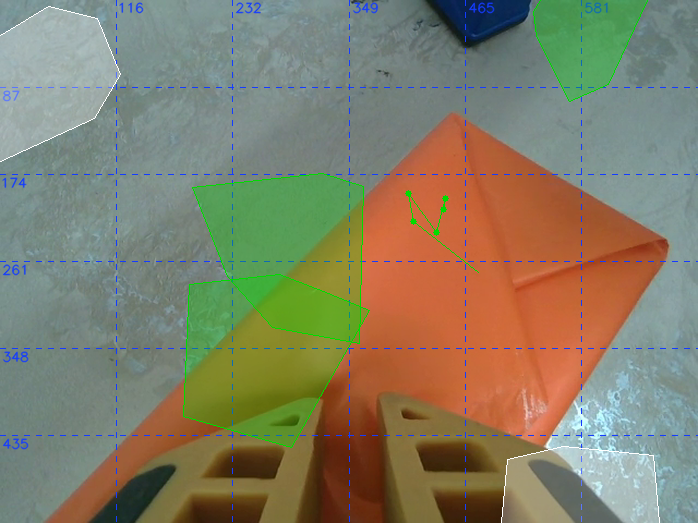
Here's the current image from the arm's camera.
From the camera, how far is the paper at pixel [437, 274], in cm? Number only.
10.2
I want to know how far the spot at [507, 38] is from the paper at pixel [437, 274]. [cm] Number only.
30.5
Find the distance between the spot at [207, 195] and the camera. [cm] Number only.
26.7
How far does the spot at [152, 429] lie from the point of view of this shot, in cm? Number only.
9.1
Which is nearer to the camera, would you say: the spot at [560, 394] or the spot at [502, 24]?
spot at [560, 394]
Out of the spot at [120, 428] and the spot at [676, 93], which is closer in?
spot at [120, 428]
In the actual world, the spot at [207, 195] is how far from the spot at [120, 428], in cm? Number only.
14.1
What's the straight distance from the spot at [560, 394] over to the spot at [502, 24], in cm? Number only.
31.0
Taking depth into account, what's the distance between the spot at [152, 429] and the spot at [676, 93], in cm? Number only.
41.5
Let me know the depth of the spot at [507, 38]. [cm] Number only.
32.9
